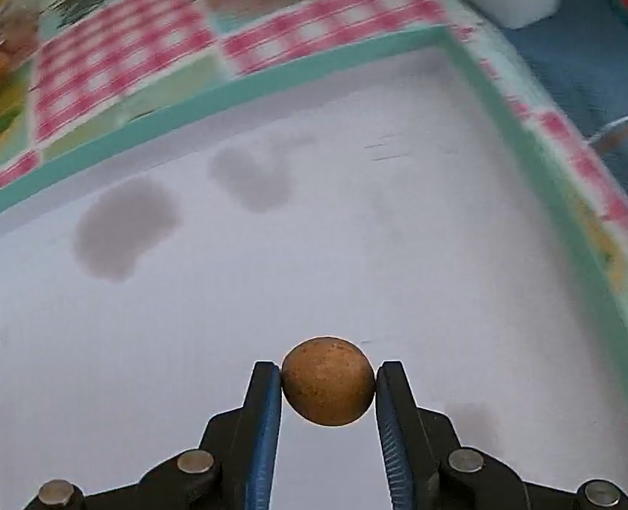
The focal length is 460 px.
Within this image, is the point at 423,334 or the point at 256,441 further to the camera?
the point at 423,334

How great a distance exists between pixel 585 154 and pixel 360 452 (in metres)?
0.170

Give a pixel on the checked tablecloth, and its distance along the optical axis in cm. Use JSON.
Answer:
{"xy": [101, 74], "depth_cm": 24.2}

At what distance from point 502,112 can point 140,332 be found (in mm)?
179

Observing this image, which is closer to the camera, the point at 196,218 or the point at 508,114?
the point at 508,114

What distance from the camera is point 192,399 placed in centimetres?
17.1

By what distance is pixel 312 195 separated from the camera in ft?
0.643

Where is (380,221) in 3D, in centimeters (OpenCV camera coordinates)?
(2.7, -1.4, 18.8)

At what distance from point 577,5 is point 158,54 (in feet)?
0.870

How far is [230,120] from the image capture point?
0.673 feet

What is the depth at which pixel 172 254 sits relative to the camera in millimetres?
194

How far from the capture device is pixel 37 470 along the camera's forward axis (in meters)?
0.166

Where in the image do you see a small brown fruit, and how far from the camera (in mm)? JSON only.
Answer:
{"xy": [329, 380], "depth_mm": 113}

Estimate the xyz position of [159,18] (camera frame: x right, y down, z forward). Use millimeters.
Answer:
(-101, -153, 256)

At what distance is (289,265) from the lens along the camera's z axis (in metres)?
0.186

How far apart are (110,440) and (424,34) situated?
0.228 meters

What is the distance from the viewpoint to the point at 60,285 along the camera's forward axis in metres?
0.197

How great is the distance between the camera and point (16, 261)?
20.6 cm

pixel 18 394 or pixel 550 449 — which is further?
pixel 18 394
